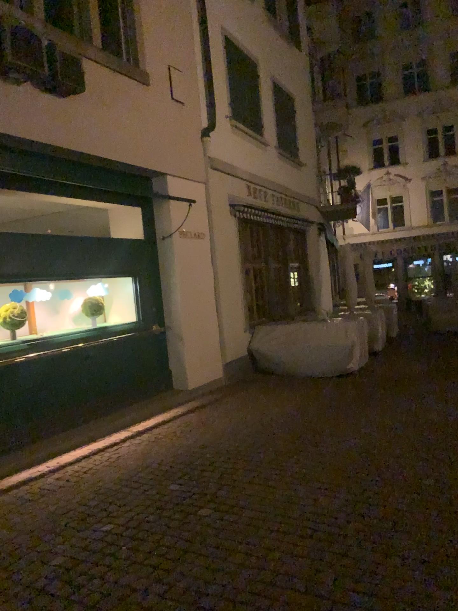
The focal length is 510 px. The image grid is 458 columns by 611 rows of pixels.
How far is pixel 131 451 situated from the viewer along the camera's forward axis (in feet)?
16.3

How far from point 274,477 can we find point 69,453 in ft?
6.70

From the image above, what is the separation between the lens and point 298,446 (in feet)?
16.2

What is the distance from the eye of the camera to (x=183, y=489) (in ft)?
13.2

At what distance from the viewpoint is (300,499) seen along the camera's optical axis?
3.74m

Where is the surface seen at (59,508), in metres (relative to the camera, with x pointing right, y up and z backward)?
(-1.25, -1.56, -3.79)

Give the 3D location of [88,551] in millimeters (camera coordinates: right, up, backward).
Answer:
(-865, -1563, -3158)

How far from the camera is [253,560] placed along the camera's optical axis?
294 cm

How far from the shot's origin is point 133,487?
4.12 metres

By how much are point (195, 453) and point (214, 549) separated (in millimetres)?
1779

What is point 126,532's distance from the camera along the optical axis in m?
3.37

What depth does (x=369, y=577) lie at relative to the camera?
2734mm

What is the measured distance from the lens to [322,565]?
286cm

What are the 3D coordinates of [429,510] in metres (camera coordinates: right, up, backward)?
(1.37, -1.45, -3.48)
